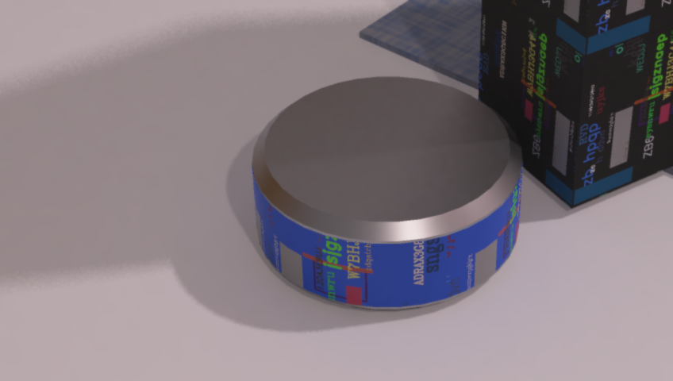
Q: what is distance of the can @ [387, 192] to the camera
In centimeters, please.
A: 45.6 centimeters
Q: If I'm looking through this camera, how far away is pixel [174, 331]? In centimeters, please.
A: 46.2 centimeters
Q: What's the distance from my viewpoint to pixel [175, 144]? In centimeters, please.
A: 53.8 centimeters
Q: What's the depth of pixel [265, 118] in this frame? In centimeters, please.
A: 54.9 centimeters
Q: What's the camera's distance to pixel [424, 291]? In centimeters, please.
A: 45.8 centimeters
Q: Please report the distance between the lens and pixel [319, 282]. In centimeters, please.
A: 46.2 centimeters
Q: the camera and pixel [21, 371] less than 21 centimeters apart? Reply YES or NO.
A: NO
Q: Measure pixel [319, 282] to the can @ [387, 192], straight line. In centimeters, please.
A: 3.5 centimeters
